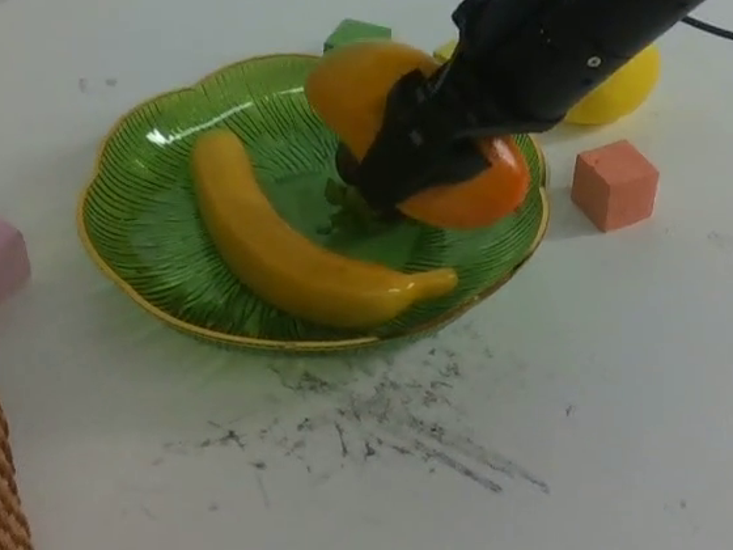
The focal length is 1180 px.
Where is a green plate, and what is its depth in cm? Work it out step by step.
Pixel: (145, 241)
Opposite edges: (104, 139), (496, 288)
Size in the image = √((496 - 104)² + (288 - 139)²) = 419 px
Actual size ≈ 22.8 cm
Depth = focal length · actual size / size in the image = 1180 · 22.8 / 419 = 64.2 cm
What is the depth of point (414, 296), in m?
0.58
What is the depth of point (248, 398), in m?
0.55
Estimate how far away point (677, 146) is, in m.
0.74
